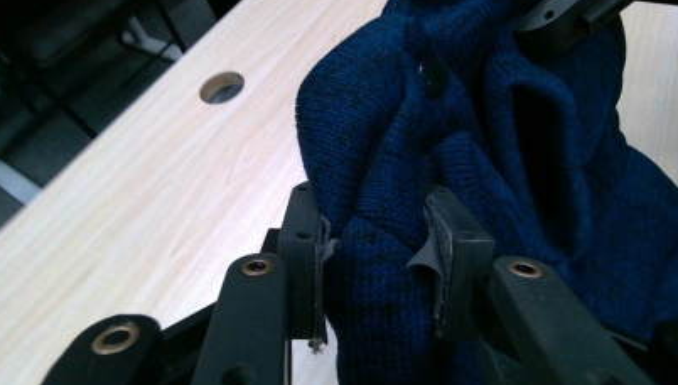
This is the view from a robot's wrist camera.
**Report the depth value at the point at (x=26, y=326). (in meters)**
0.27

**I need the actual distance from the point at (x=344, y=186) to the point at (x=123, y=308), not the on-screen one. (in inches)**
10

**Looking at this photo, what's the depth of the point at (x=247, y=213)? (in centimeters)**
30

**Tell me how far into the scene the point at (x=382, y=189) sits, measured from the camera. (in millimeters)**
85

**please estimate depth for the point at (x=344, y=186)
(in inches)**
3

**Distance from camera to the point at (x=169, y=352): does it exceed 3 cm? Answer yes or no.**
yes

